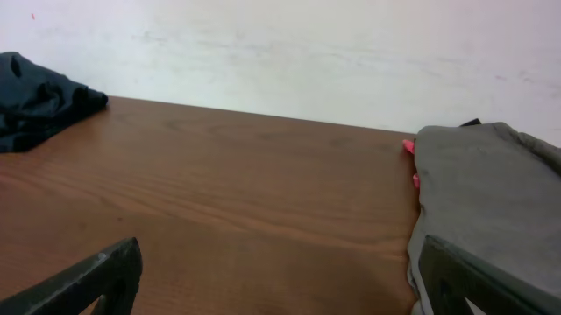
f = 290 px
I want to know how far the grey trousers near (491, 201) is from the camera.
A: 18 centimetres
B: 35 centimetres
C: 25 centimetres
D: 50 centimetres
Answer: B
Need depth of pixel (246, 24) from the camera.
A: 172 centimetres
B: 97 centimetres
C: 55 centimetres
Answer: C
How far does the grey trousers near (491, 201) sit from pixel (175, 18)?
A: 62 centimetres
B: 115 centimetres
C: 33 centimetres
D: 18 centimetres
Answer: A
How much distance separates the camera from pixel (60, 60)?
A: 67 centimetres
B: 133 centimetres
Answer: A
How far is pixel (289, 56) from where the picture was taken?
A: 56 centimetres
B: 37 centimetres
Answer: A
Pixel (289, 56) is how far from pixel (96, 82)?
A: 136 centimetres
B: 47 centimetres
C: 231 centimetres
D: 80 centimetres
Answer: B
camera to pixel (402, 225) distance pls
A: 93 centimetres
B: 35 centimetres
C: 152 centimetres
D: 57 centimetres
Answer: B
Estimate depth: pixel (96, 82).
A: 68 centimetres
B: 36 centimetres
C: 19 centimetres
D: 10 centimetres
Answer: A
